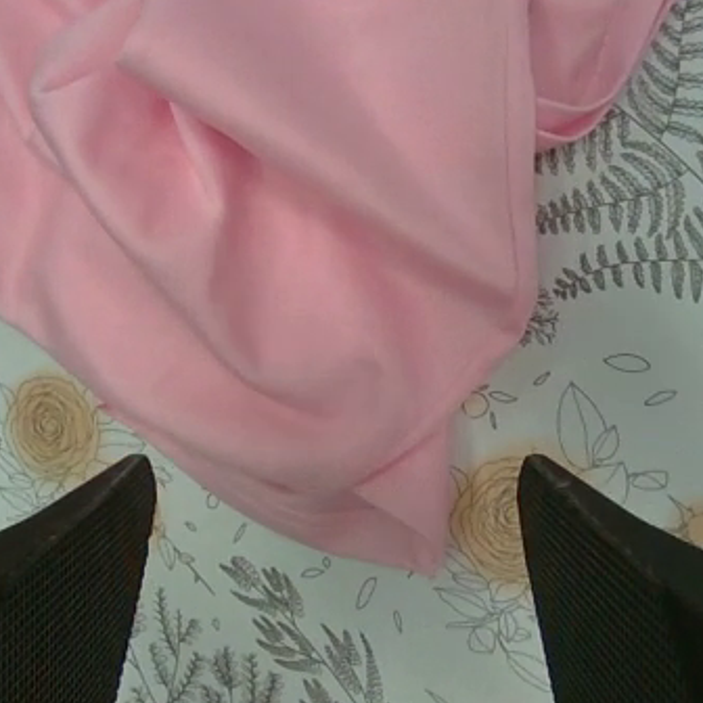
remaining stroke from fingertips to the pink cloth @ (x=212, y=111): 9.3 cm
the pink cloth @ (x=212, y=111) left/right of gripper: Left
